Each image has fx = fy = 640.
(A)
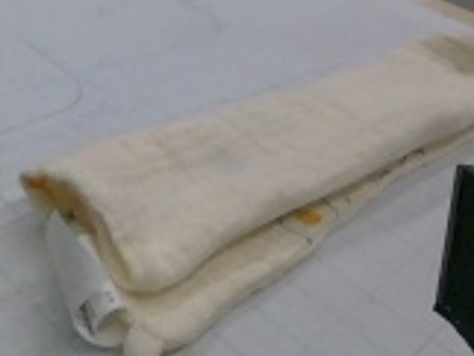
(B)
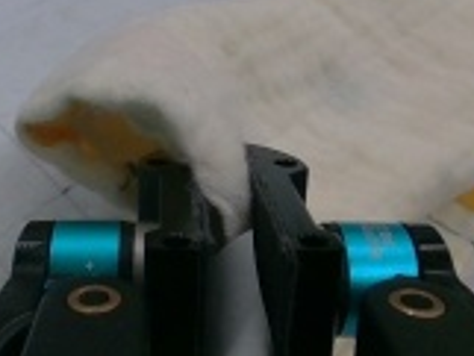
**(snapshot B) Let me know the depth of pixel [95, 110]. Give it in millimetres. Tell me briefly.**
The distance from the camera to pixel [95, 110] is 95 millimetres.

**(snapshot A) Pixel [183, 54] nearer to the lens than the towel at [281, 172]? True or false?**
false

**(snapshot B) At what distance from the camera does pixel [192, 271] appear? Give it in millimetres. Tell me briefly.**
By my estimate, pixel [192, 271] is 79 millimetres from the camera.

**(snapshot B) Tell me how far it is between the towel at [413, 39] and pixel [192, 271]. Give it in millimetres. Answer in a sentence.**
The vector from the towel at [413, 39] to pixel [192, 271] has a length of 104 millimetres.

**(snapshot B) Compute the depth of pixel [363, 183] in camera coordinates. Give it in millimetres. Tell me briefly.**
The distance from the camera to pixel [363, 183] is 113 millimetres.

